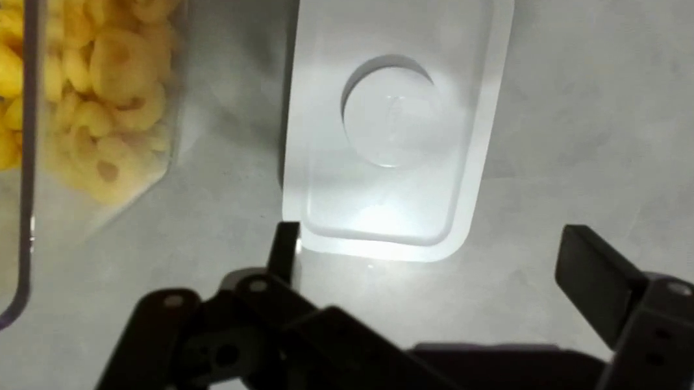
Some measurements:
### Compare the spot at (28, 122) with the table seen at (630, 79): which one is closer to the camera?
the spot at (28, 122)

### Tell me if the spot at (569, 111) is beyond 200 mm from the camera.
yes

### Distance between the spot at (237, 114) and the table seen at (630, 79) please
~233 mm

